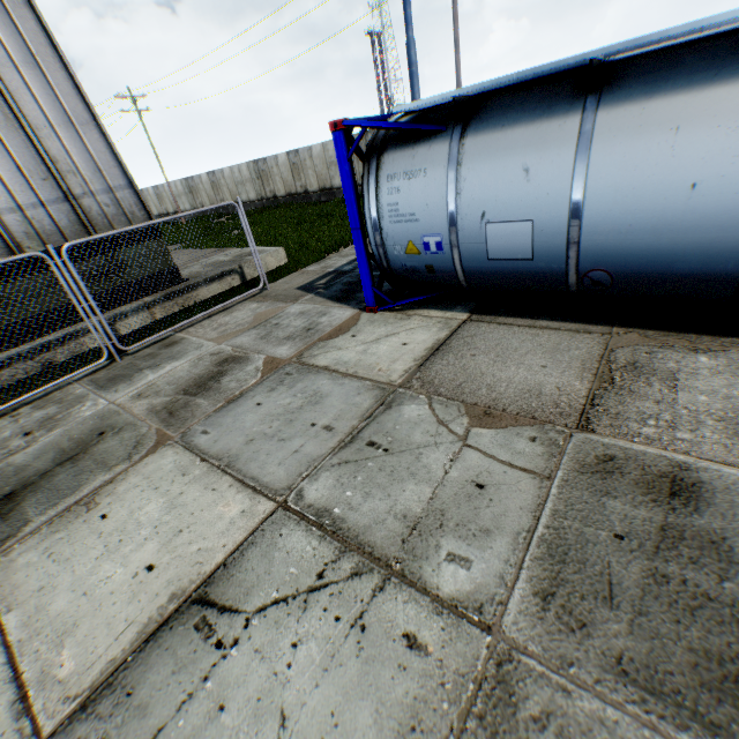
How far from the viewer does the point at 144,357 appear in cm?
707

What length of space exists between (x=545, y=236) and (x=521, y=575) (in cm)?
383

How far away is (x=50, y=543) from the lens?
3.46 metres

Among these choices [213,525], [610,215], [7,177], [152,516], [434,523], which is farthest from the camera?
[7,177]

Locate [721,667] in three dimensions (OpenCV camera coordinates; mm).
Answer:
(1793, 1523, 1885)

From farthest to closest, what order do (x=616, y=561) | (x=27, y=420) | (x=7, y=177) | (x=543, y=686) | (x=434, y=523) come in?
(x=7, y=177) > (x=27, y=420) > (x=434, y=523) > (x=616, y=561) > (x=543, y=686)

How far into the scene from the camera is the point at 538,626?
2184 mm

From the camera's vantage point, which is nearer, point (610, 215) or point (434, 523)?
point (434, 523)

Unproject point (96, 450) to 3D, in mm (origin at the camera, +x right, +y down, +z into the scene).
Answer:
(-3427, 1022, 4637)

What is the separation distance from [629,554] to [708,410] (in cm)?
186

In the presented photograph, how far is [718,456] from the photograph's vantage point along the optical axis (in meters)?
2.93

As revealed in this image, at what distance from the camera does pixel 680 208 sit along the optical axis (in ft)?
12.1

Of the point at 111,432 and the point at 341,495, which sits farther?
the point at 111,432

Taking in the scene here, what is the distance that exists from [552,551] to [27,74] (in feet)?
40.3

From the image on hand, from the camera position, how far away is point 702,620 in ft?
6.77

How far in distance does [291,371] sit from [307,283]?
4.47 metres

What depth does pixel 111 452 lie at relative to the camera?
4555mm

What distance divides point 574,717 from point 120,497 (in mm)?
4125

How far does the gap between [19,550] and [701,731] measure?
5.12 m

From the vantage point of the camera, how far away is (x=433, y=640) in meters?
2.22

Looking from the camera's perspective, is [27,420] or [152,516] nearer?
[152,516]

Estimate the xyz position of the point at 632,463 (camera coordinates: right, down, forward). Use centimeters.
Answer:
(215, 77, 303)

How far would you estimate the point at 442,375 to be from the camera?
4.64 metres
